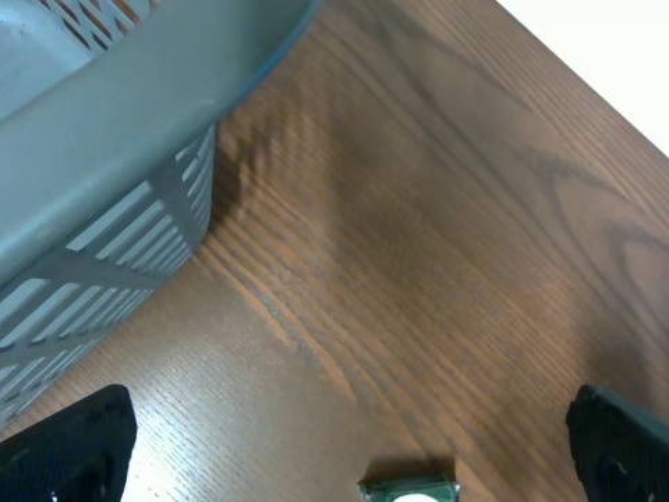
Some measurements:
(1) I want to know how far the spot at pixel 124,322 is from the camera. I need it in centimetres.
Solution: 31.8 cm
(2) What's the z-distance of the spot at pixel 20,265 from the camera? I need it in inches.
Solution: 3.2 in
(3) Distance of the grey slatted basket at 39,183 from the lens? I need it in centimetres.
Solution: 8.0 cm
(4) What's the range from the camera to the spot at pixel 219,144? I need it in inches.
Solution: 13.8 in
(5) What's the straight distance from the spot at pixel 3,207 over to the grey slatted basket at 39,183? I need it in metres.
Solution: 0.007 m
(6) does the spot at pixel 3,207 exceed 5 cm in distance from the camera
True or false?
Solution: true
